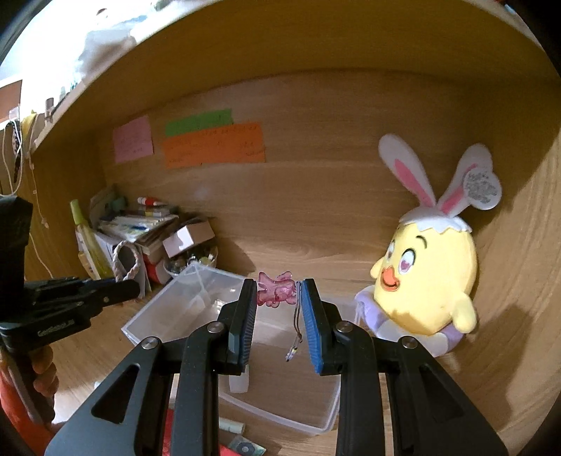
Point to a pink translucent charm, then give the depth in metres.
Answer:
(275, 289), 0.131 metres

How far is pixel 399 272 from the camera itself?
0.21 meters

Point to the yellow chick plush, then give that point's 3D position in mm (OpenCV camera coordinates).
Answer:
(428, 277), at (155, 46, 179)

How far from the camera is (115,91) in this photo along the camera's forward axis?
18.7 cm

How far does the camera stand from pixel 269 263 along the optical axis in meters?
0.41

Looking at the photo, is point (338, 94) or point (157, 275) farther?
point (157, 275)

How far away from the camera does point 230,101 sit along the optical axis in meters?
0.29

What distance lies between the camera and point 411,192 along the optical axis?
0.27 m

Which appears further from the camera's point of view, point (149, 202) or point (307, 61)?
point (149, 202)

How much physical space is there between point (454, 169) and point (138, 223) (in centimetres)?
52.1

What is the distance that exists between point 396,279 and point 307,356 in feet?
0.49

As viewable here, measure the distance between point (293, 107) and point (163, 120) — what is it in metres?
0.25

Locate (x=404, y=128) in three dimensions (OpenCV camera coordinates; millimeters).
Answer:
(173, -142, 233)

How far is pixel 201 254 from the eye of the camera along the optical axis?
37.7cm

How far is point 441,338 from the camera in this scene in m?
0.16

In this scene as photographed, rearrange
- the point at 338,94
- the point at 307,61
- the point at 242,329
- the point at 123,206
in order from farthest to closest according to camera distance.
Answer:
the point at 123,206
the point at 338,94
the point at 307,61
the point at 242,329

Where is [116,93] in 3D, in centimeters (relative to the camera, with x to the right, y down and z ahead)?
(-22.8, -19.7, 19.6)

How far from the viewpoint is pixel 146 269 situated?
36.6 centimetres

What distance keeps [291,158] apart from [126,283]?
0.877 ft
